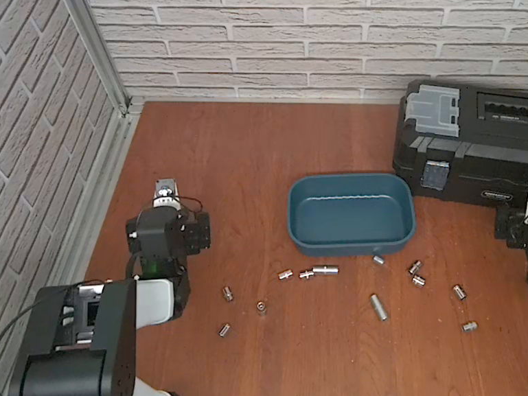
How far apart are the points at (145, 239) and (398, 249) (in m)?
0.478
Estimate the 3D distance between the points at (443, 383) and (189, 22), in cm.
88.0
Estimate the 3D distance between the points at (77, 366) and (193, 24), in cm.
80.6
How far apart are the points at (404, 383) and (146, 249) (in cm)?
47.3
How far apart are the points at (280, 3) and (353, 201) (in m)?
0.448
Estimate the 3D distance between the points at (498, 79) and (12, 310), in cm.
111.9
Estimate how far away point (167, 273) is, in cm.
74.2
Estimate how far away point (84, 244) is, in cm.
100.9
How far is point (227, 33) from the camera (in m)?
1.120
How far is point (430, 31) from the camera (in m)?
1.115
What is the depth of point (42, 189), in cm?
94.3
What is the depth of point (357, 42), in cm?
114.1
